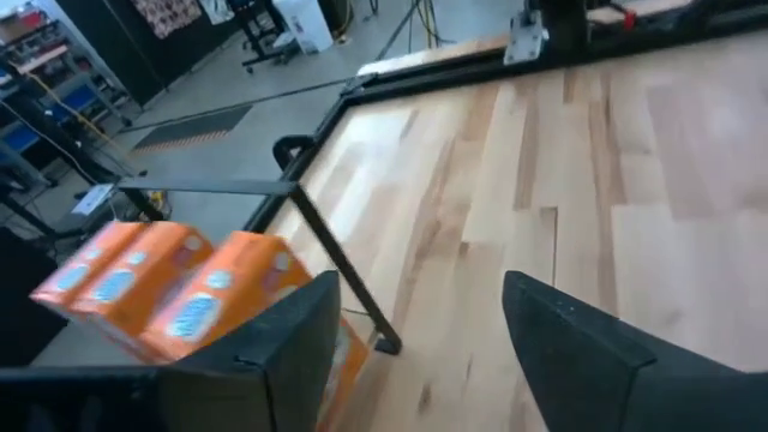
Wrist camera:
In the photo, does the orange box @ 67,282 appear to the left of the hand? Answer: yes
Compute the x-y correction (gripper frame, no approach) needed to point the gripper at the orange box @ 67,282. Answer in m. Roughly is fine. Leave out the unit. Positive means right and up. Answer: [-0.22, -0.07]
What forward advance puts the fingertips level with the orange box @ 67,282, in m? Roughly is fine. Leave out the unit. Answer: 0.12
